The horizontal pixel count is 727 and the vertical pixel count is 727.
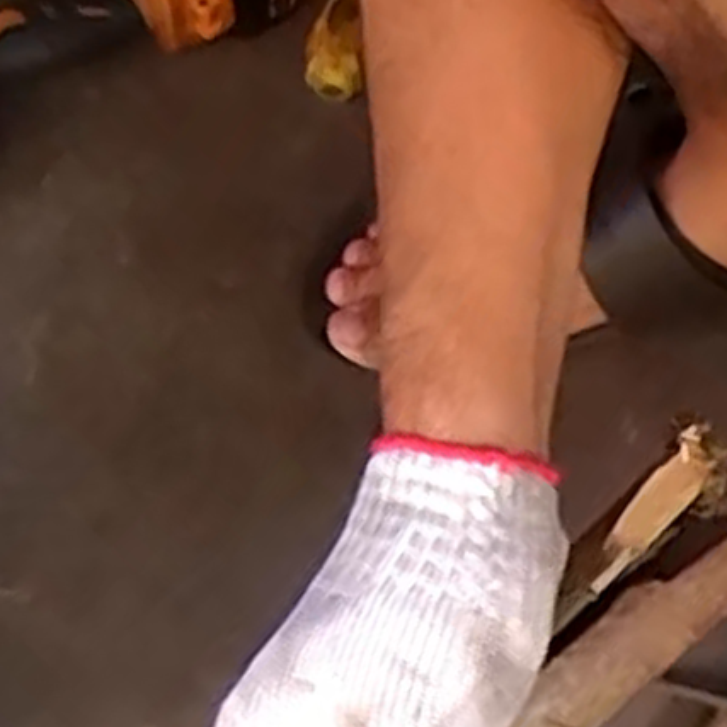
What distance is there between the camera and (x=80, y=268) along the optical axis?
61.7cm

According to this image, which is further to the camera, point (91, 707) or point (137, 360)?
point (137, 360)

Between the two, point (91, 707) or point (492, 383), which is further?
point (91, 707)

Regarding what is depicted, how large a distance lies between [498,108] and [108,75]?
359mm

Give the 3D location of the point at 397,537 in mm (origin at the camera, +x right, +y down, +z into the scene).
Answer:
(8, 43, 317)

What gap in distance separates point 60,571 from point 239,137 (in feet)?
0.797

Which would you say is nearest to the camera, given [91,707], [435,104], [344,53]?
[435,104]

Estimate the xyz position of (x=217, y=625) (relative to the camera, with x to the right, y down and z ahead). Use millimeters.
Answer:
(-62, 112, 542)

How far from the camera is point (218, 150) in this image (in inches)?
25.56

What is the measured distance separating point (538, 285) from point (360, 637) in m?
0.111

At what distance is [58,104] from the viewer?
64.7cm

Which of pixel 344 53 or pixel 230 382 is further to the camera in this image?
pixel 344 53

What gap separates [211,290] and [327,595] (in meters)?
0.301

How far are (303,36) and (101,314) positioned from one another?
7.47 inches

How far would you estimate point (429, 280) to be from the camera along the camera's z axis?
34.1 centimetres

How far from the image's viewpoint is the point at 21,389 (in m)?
0.585

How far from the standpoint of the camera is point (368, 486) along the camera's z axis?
34.0 cm

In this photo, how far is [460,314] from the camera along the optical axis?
13.20 inches

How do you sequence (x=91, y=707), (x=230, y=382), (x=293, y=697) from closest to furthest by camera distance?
(x=293, y=697) < (x=91, y=707) < (x=230, y=382)

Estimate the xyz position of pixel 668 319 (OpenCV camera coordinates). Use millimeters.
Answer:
(137, -20, 580)

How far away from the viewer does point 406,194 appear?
35.7 centimetres

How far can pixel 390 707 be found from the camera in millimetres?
295

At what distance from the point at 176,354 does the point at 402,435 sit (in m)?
0.278
